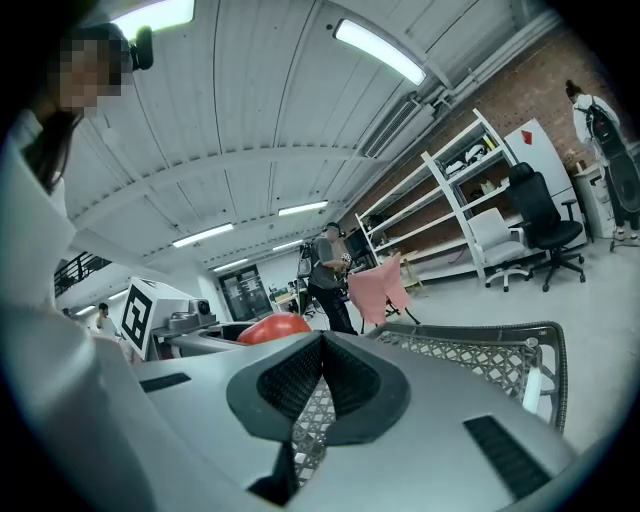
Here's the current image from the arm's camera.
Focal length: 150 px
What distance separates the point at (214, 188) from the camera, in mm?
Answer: About 2078 millimeters.
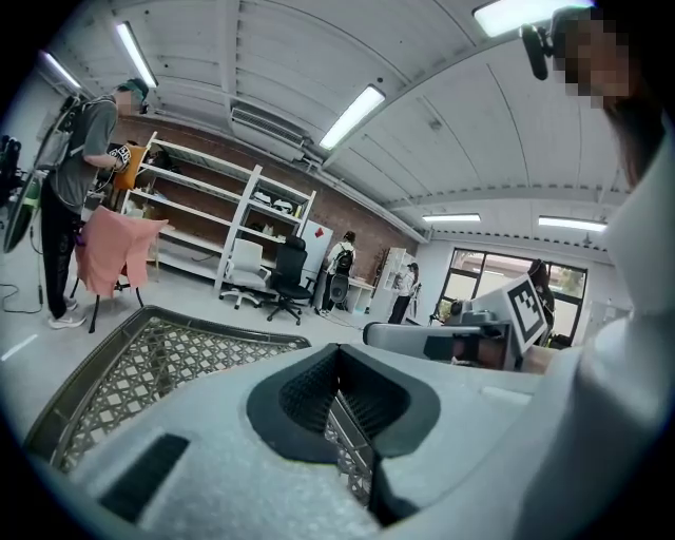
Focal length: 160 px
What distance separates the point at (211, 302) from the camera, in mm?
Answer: About 1724 millimeters.
